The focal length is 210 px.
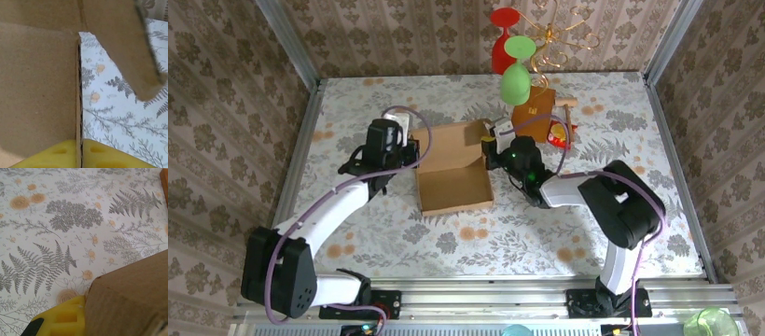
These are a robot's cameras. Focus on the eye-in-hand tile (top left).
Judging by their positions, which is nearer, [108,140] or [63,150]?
[63,150]

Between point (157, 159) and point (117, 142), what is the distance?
0.137 feet

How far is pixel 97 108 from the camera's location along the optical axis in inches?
10.59

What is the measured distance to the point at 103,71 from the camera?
317 mm

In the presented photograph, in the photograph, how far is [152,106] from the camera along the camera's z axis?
0.263 meters

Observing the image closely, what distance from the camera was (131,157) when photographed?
0.076 meters

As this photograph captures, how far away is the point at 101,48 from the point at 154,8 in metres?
0.153

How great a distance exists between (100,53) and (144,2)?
164 mm

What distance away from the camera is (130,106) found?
26.6cm

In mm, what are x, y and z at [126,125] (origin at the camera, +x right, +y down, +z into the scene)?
(47, 47, 247)

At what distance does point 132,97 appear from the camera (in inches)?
10.88

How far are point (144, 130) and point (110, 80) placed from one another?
0.089 metres

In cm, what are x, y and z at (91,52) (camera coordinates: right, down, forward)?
(1.2, -5.3, 35.4)

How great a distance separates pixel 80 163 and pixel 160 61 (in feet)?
0.934

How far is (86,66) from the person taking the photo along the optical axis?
330mm

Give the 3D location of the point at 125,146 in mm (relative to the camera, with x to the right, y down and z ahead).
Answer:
(43, 65, 229)

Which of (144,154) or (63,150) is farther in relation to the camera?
(144,154)

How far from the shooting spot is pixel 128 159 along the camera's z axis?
7.4cm

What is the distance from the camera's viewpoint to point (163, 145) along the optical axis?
0.743 feet

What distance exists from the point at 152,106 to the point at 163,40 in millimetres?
148
